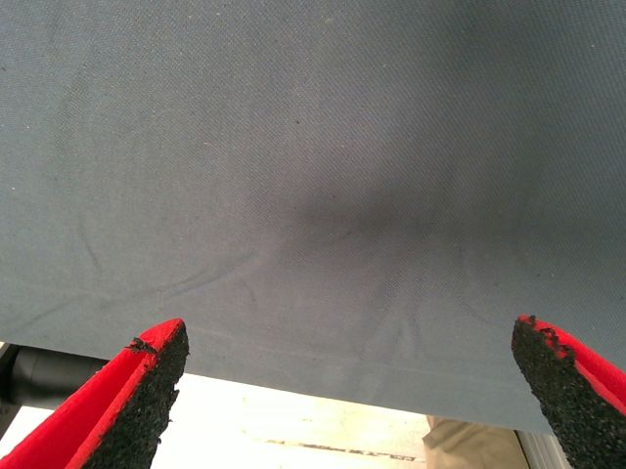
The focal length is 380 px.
Q: Can you tell if pixel (540, 397) is more than 4 cm away from the camera? Reply YES or NO.
A: YES
Q: what is distance of pixel (5, 250) to the camera
A rough figure will do.
A: 18 cm
Q: Judging from the image, how far is pixel (5, 250) from pixel (515, 346)? A rough figure will do.
A: 22 cm
Q: Which is nearest the camera out of pixel (34, 251) and pixel (515, 346)?
A: Pixel (515, 346)
Q: When you look at this picture and think about how far things are from the camera, which would you say is nearer, pixel (202, 170) or pixel (156, 293)?
A: Pixel (202, 170)
Q: What's the distance to pixel (25, 123) from the camera position? A rough figure will do.
A: 14 cm
Q: how far between pixel (156, 293) and pixel (25, 123)
A rough figure will do.
A: 10 cm
Q: Kindly provide the distance between pixel (540, 397) and pixel (202, 170). A rough figure will do.
A: 13 cm
